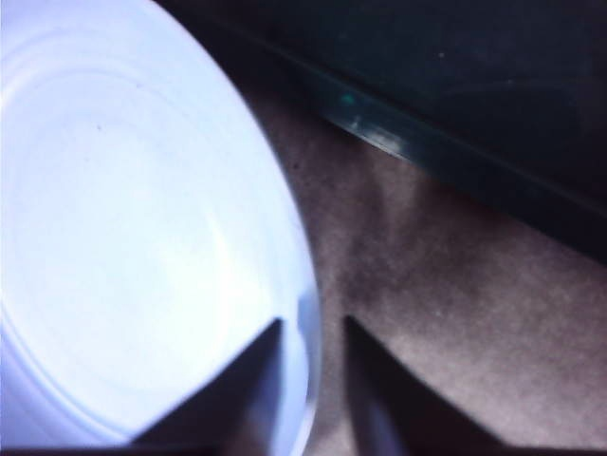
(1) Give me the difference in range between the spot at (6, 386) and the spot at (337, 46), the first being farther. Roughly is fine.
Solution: 74 mm
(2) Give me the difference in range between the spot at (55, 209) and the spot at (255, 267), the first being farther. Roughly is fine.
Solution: 25 mm
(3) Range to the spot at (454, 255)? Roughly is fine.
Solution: 113 mm
